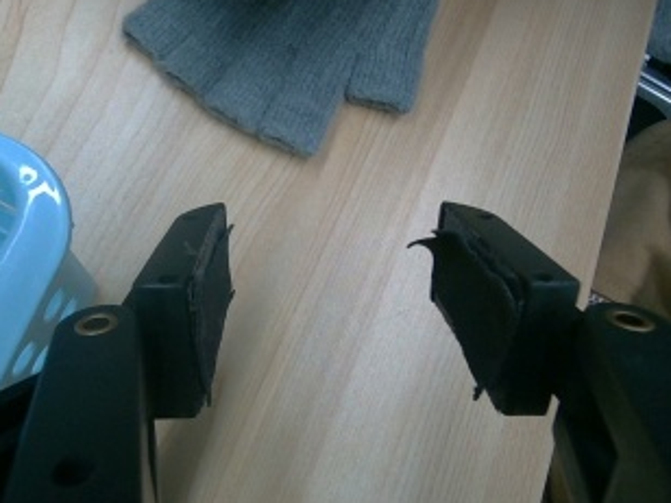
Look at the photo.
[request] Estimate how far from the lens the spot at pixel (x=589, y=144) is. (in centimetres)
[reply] 23.0 centimetres.
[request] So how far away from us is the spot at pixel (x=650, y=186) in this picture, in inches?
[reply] 9.8 inches.
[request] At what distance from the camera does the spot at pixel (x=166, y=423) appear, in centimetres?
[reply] 15.2 centimetres.
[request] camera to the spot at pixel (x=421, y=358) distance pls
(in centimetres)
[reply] 18.1 centimetres.
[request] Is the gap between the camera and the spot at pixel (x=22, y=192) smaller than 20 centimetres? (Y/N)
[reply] Y.
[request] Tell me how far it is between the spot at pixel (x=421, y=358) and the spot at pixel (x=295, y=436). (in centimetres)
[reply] 5.5 centimetres.
